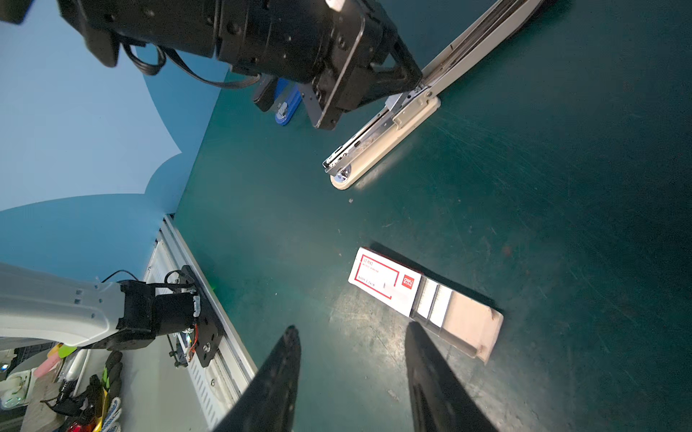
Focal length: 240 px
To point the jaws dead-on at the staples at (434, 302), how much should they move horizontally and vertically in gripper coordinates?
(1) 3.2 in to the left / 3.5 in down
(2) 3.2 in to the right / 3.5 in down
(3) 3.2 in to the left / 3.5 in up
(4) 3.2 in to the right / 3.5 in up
(2) 3.2 in to the right / 3.5 in down
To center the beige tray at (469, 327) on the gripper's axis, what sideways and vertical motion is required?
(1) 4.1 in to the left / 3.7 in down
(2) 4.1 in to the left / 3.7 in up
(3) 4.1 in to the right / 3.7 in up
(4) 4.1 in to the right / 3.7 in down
(4) 4.1 in to the right / 3.7 in down
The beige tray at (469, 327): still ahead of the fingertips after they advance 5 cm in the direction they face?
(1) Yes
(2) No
(1) Yes
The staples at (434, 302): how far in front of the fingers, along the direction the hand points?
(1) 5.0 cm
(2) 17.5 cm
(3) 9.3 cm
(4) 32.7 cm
(3) 9.3 cm
